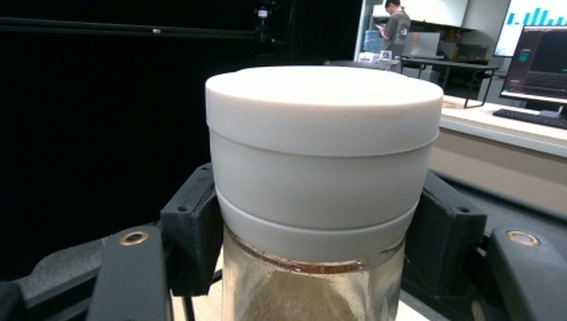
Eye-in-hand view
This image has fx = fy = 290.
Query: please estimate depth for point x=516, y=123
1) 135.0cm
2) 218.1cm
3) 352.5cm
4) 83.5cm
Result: 1
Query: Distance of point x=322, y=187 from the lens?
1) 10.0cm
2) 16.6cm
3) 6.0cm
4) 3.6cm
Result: 3
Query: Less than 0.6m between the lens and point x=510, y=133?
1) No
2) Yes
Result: 1
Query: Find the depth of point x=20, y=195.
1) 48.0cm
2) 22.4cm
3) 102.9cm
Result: 3
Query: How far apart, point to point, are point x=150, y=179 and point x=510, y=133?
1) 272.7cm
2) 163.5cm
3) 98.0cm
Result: 2
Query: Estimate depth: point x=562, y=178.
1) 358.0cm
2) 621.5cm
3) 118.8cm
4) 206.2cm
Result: 3
